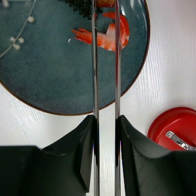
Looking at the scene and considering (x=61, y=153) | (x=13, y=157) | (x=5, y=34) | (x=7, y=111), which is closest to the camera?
(x=13, y=157)

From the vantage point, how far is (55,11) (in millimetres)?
203

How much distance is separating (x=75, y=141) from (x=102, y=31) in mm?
165

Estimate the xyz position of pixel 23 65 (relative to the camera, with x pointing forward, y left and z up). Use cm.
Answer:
(22.1, 10.1, 4.4)

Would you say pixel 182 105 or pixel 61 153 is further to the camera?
pixel 182 105

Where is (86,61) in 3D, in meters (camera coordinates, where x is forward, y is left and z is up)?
(0.228, 0.016, 0.052)

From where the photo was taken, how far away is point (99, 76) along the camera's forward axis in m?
0.235

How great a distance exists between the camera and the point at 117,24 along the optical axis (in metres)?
0.191

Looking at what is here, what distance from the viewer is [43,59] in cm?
22.3

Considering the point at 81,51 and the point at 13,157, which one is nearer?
the point at 13,157

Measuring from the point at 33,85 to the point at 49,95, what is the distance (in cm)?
2.6

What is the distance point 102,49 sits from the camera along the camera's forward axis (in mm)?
223

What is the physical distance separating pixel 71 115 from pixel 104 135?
8.1 centimetres

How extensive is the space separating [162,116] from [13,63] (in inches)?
9.64

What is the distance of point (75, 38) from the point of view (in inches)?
8.51

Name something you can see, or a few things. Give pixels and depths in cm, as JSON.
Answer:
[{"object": "dark blue-grey plate", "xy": [45, 69], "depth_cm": 22.8}]

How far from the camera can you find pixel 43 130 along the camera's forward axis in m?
0.273

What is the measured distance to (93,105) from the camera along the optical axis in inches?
9.24
